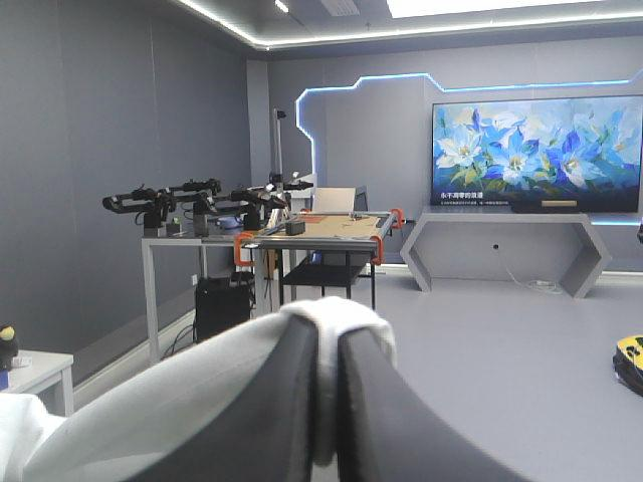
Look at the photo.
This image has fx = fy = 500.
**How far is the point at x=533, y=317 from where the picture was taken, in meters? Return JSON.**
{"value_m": 3.89}

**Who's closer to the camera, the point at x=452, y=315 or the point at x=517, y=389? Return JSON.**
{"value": "point at x=517, y=389"}

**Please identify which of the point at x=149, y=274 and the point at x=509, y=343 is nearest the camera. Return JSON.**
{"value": "point at x=149, y=274"}

